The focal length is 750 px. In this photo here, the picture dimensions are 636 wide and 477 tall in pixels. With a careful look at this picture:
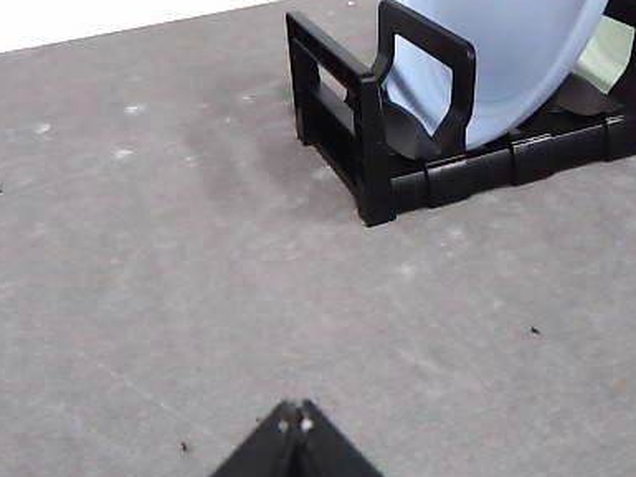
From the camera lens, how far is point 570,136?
15.77 inches

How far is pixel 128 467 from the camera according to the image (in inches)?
10.19

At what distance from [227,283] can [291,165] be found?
0.118 meters

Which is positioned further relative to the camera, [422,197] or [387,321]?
[422,197]

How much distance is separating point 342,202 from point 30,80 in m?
0.332

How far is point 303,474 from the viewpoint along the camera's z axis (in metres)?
0.105

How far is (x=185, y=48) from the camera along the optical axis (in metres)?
0.632

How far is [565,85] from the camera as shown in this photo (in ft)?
1.446

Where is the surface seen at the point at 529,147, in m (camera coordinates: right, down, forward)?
(0.109, -0.047, 0.395)

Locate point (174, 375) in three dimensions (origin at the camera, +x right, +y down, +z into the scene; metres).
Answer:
(-0.058, 0.055, 0.297)

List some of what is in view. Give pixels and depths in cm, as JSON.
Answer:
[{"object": "bare grey table", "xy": [52, 289], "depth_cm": 35.5}]

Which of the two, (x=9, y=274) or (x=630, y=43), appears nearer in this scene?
(x=9, y=274)

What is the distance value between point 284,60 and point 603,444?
0.415 metres

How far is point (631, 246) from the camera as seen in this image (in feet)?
1.132

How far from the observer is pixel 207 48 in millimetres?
627

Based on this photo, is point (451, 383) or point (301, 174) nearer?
point (451, 383)

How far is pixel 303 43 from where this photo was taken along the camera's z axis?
1.403ft

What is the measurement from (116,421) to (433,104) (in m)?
0.269
